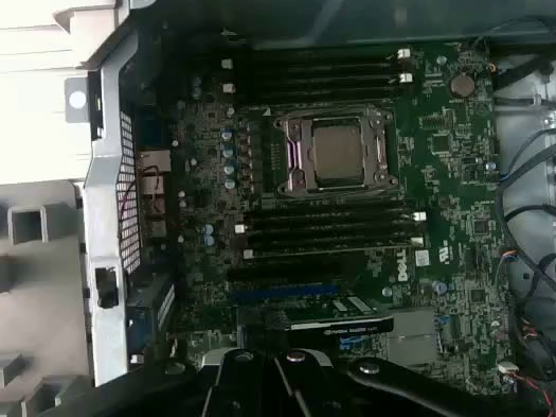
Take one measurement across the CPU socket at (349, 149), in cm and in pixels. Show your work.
Real span ≈ 8.3 cm
Edges: (287, 154), (384, 147)
Span in pixels = sqrt((384 - 287)^2 + (154 - 147)^2) = 97 px
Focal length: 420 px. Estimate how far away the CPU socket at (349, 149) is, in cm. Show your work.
Distance from the camera = focal length * real span / span in pixels = 420 * 8.3 / 97 = 35.9 cm
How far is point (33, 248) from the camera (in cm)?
36.3
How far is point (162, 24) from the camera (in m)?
0.279
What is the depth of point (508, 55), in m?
0.379
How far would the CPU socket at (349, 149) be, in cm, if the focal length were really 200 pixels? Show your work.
Distance from the camera = focal length * real span / span in pixels = 200 * 8.3 / 97 = 17.1 cm
